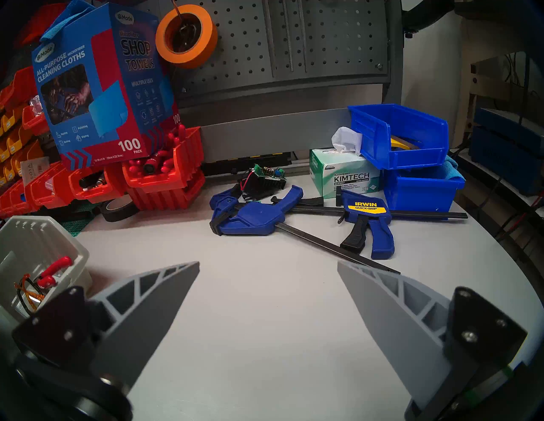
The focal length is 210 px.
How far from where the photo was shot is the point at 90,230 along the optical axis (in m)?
0.44

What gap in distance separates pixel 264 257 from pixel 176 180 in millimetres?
194

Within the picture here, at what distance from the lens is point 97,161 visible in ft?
1.02

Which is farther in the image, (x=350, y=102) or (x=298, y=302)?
(x=350, y=102)

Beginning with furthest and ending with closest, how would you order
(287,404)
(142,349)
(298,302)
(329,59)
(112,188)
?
1. (329,59)
2. (112,188)
3. (298,302)
4. (287,404)
5. (142,349)

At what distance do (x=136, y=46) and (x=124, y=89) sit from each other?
8.8 centimetres

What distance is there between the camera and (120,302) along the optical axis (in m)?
0.07

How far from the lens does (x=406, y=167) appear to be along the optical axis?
0.951 feet

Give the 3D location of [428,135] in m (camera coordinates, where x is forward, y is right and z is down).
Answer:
(0.305, 0.266, -0.121)

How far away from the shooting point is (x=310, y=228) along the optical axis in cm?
34.8

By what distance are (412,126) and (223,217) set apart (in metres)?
0.38

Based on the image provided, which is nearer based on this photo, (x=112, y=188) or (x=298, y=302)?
(x=298, y=302)

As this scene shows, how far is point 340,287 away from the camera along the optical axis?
0.25 metres

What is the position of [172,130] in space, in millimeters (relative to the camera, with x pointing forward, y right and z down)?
(397, -193, -156)

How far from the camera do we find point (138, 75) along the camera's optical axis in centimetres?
28.0

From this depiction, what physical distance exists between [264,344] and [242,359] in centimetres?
2.7

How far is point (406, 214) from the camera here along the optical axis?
0.32 metres

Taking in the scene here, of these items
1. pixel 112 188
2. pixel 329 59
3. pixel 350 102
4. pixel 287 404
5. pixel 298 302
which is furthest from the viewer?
pixel 350 102

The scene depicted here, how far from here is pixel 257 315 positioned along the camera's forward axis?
0.756 ft

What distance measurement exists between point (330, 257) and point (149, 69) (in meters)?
0.43

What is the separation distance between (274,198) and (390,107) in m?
0.31

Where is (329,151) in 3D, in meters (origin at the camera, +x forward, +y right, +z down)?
(0.431, 0.129, -0.120)

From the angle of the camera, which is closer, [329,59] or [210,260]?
[210,260]
